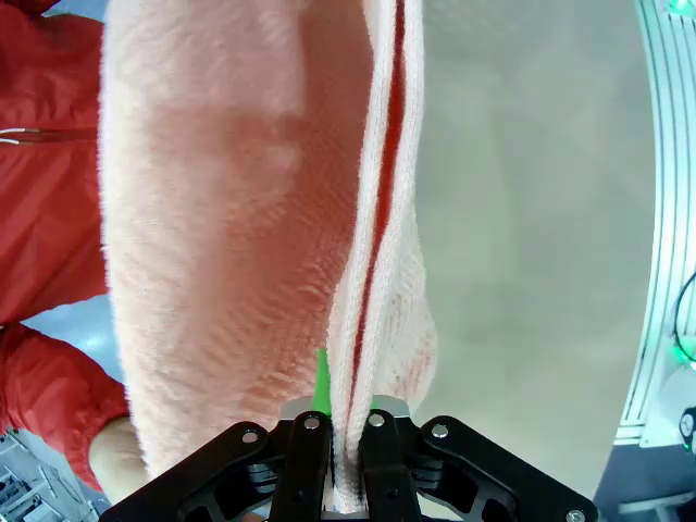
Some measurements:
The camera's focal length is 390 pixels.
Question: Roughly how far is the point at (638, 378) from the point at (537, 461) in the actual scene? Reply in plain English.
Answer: The distance from the point at (638, 378) to the point at (537, 461) is 27 cm.

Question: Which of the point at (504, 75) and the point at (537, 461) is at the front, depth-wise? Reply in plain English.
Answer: Of the point at (537, 461) and the point at (504, 75), the one nearer the lens is the point at (504, 75).

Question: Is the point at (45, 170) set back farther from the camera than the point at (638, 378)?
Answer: no

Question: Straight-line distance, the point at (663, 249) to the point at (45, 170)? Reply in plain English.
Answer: The actual distance between the point at (663, 249) and the point at (45, 170) is close to 86 cm.

